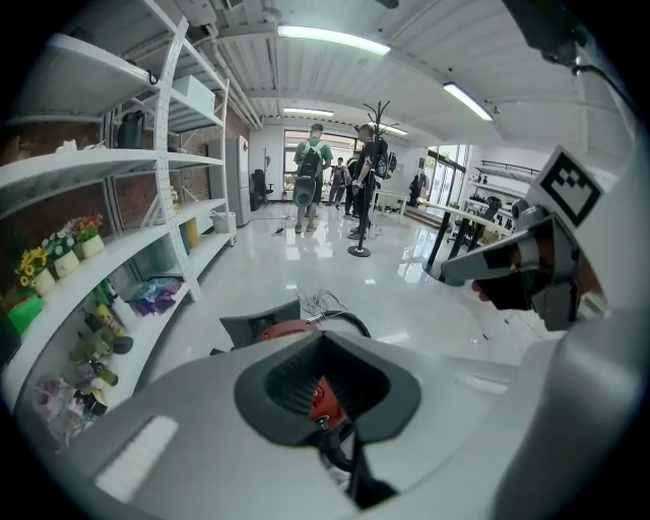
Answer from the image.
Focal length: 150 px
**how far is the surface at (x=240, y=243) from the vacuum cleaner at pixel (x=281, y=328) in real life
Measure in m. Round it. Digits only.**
1.8

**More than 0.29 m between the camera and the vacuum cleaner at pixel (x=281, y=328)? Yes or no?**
yes

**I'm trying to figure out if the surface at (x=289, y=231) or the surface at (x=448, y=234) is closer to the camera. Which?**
surface at (x=289, y=231)

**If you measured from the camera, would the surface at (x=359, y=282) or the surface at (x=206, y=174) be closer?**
surface at (x=359, y=282)

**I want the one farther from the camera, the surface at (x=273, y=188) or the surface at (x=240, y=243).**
surface at (x=273, y=188)

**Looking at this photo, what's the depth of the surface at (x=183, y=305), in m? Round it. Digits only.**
0.9

